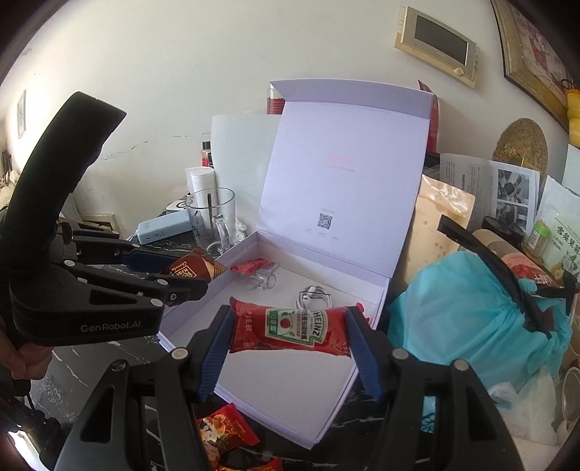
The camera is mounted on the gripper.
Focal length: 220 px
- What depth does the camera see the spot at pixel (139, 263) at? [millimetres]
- The camera is 148 mm from the spot at pixel (139, 263).
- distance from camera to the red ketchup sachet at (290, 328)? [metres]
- That's 0.114 m.
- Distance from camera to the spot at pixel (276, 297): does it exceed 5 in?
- yes
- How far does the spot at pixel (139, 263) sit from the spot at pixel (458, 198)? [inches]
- About 12.9 in apart.
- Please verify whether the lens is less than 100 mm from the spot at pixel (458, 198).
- no
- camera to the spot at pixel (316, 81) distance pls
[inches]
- 9.1 in.
